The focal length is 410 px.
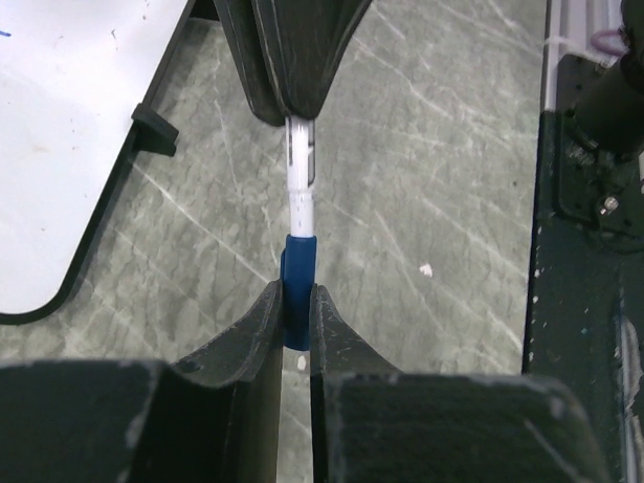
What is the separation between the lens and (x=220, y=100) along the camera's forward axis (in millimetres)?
326

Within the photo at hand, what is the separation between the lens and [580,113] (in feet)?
1.125

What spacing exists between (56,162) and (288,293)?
17.9 cm

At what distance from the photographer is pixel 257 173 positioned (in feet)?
0.978

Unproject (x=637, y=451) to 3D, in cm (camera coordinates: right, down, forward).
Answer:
(18.6, 12.3, 24.0)

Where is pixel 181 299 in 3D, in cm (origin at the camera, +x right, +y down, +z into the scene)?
(-8.5, 3.5, 24.8)

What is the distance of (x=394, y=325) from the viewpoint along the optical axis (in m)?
0.260

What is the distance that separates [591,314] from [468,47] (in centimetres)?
27.3

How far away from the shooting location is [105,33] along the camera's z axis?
27.2 centimetres

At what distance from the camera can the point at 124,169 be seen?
28.4 cm

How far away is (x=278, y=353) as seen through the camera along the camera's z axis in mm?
114

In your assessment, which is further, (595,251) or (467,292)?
(595,251)

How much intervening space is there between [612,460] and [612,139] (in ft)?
0.778

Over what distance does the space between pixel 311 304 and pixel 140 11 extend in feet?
0.924

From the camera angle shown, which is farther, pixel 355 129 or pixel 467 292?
pixel 355 129

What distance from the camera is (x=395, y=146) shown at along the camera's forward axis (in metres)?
0.329

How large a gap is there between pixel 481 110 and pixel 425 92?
5.1 cm

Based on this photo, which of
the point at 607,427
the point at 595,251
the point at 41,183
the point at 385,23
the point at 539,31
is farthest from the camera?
the point at 539,31

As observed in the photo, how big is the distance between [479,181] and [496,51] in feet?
0.558

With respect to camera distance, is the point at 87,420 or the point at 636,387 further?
the point at 636,387

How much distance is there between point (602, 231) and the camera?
0.308 metres

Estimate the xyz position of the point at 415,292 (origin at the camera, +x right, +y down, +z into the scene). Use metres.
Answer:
(0.062, 0.034, 0.272)

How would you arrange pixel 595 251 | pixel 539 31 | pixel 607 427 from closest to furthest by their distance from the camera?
1. pixel 607 427
2. pixel 595 251
3. pixel 539 31
